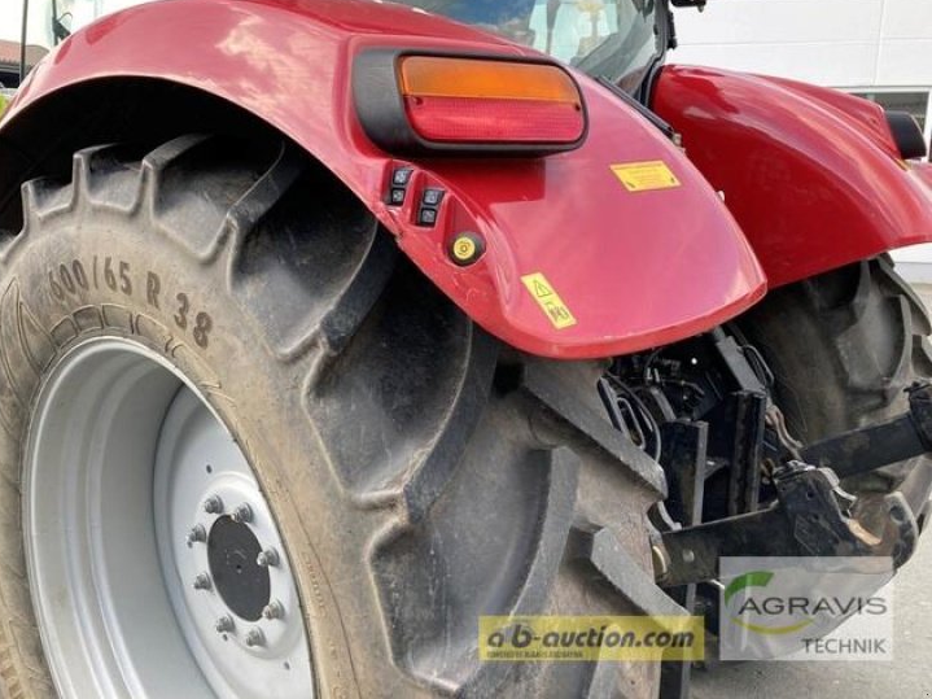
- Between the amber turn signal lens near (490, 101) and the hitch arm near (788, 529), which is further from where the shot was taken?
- the hitch arm
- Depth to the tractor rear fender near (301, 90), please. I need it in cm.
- about 186.3 cm
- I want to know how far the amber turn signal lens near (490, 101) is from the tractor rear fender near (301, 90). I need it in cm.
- about 25.4 cm
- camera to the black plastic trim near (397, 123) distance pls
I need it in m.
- about 1.777 m
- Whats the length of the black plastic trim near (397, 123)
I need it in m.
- about 0.302 m
